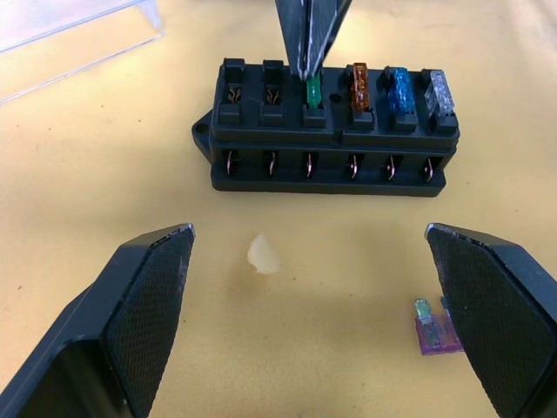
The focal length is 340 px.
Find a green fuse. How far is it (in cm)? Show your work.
Position in the image: (312, 91)
Endpoints: (313, 77), (313, 110)
Size in pixels = 110 − 77 = 33 px
True size ≈ 1.3 cm
Depth = focal length × true size / size in pixels = 340 × 1.3 / 33 = 13.4 cm
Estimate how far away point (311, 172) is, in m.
0.138
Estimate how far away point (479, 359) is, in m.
0.076
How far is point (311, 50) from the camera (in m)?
0.117
